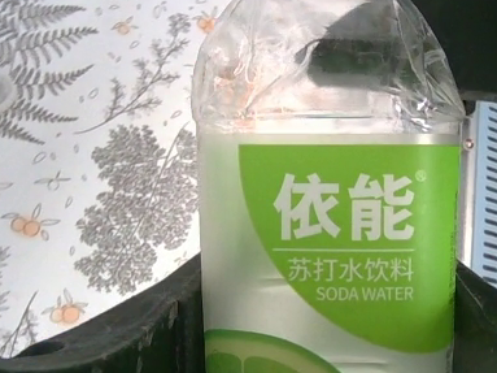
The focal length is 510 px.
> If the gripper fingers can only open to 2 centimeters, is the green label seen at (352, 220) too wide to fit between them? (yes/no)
yes
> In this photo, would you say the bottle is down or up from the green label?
up
